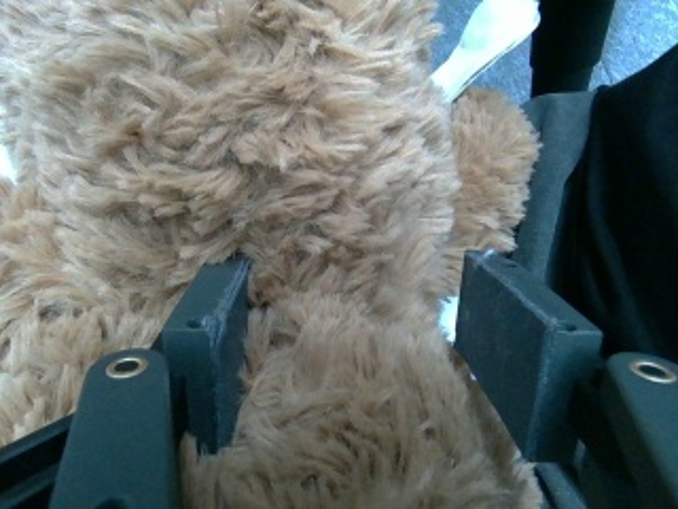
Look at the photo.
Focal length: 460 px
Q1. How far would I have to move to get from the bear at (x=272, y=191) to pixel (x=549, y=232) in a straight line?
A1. 23.9 centimeters.

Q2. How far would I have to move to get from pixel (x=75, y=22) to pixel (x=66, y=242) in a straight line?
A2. 5.0 centimeters.

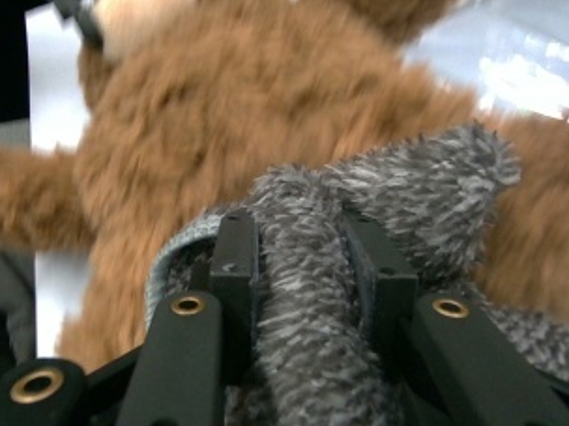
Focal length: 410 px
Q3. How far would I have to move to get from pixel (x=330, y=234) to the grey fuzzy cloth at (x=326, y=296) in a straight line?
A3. 1.7 centimeters.

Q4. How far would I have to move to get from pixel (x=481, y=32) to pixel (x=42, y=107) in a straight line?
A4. 36.3 centimeters.

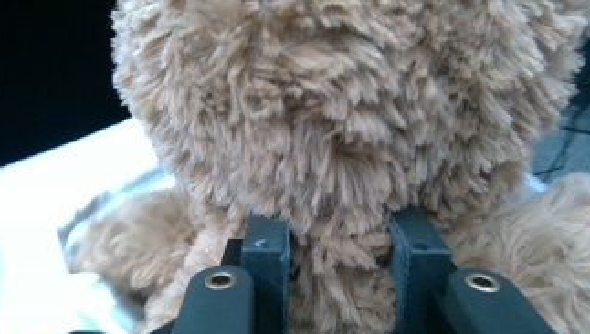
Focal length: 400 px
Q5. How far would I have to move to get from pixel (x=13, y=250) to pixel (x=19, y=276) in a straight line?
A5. 3.5 centimeters.

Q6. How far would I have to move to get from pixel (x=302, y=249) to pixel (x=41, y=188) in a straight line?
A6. 46.1 centimeters.

